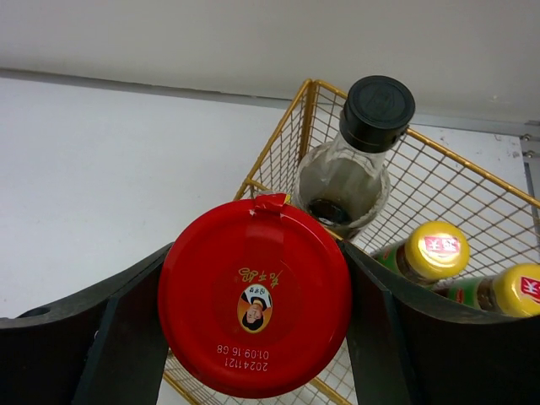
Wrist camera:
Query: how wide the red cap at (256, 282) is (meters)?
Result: 0.061 meters
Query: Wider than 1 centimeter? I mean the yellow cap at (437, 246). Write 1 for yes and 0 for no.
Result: 1
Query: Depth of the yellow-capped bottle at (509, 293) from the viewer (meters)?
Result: 0.176 meters
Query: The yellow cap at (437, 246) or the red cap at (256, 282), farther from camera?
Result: the yellow cap
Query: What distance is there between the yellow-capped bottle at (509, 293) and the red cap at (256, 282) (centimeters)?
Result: 15.1 centimeters
